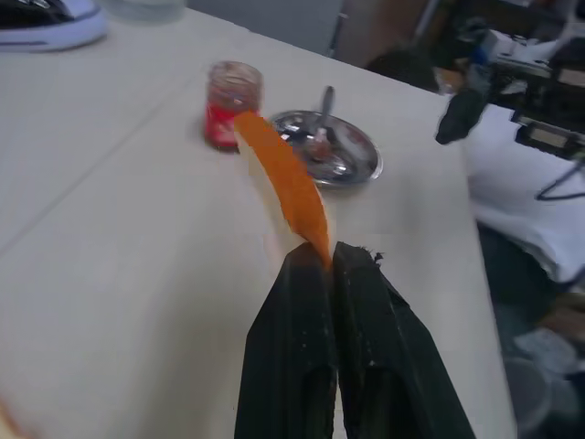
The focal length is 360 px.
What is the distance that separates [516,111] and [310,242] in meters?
0.198

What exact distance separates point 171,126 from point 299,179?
34.6 centimetres

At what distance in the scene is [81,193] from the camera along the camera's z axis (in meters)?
0.311

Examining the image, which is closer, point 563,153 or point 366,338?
point 366,338

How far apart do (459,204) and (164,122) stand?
1.189 ft

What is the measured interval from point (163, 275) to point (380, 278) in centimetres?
23.2

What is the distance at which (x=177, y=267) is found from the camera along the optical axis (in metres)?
0.280

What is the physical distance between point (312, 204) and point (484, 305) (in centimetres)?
30.6

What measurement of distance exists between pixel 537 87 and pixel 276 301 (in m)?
0.216

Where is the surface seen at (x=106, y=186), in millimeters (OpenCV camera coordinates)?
(-167, -34, 323)

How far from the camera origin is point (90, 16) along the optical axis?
0.472 m

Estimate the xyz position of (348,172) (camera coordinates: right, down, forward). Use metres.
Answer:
(0.063, -0.058, 0.407)

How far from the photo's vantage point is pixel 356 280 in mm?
72

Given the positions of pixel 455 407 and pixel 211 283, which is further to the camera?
pixel 211 283

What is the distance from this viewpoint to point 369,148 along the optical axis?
0.428 meters

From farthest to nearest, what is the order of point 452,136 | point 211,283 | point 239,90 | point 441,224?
point 441,224, point 239,90, point 211,283, point 452,136

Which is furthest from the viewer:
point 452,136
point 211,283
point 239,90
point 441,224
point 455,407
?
point 441,224

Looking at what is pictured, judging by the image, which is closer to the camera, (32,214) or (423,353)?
(423,353)

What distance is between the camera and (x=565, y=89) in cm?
19.7

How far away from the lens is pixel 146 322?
9.65 inches

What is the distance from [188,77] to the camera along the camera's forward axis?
0.489 m

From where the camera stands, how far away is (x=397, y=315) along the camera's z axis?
66 millimetres

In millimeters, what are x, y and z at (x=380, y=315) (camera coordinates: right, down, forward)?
(16, 16, 65)
